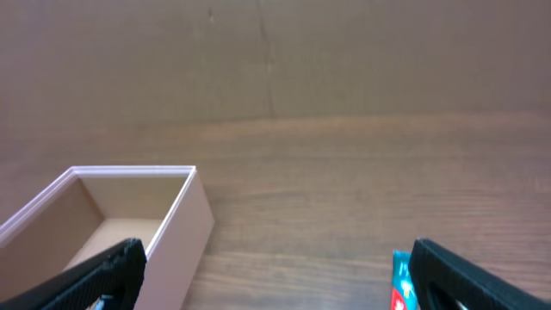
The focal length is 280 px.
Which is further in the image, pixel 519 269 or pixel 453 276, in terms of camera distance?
pixel 519 269

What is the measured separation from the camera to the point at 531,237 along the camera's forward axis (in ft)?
1.090

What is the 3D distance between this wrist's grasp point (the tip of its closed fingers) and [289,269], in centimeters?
26.1

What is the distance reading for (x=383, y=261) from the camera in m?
0.327

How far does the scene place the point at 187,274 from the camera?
0.321m

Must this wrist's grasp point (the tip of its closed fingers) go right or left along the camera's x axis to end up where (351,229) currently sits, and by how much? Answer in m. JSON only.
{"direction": "right", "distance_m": 0.105}

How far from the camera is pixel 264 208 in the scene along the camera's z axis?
0.423 m

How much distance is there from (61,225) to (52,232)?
13mm

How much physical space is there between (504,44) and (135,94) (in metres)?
0.778

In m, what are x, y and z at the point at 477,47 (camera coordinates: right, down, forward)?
(0.389, -0.202, 0.526)

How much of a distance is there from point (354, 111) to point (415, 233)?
0.339m

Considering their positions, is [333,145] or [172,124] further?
[172,124]

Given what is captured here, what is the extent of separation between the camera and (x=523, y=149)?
47.1 cm

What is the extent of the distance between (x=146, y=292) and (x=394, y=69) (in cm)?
56.6

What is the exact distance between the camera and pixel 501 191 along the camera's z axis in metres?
0.397

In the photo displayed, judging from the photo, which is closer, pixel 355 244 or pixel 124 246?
pixel 124 246

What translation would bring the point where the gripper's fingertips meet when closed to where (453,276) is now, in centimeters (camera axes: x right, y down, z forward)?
(4.6, -0.4, -2.4)

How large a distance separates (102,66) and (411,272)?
732 millimetres

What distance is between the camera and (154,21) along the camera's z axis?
0.562m

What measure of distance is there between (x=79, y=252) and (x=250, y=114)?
1.382 feet

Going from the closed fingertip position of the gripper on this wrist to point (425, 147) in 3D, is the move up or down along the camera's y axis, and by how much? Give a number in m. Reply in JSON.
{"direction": "up", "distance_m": 0.046}

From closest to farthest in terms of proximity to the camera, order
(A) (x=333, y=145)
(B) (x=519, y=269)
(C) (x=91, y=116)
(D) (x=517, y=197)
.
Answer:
(B) (x=519, y=269) < (D) (x=517, y=197) < (A) (x=333, y=145) < (C) (x=91, y=116)

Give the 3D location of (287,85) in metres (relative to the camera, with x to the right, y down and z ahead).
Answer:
(0.033, -0.149, 0.612)

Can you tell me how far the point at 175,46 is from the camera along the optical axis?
0.586m

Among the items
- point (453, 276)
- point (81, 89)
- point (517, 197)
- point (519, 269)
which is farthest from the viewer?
point (81, 89)

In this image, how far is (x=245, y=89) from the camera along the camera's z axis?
0.628 m

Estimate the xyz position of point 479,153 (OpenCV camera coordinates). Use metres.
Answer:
(0.354, 0.000, 0.475)
